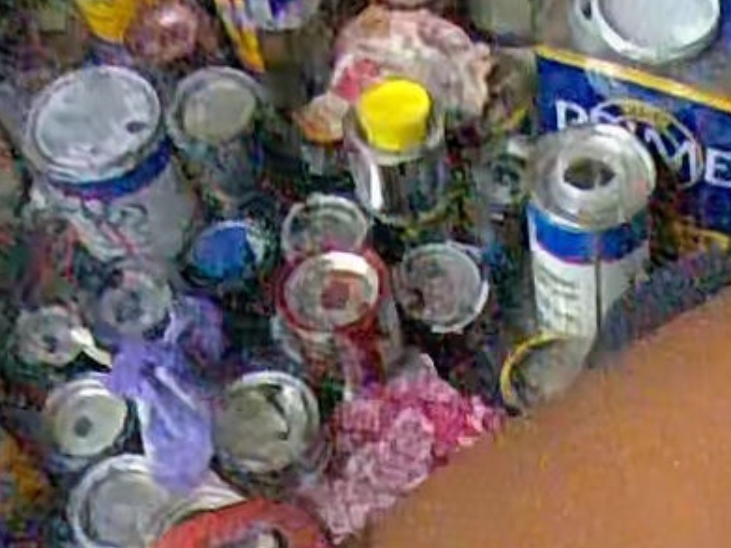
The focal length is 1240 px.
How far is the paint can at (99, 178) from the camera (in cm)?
93.4
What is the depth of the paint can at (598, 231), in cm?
84.4
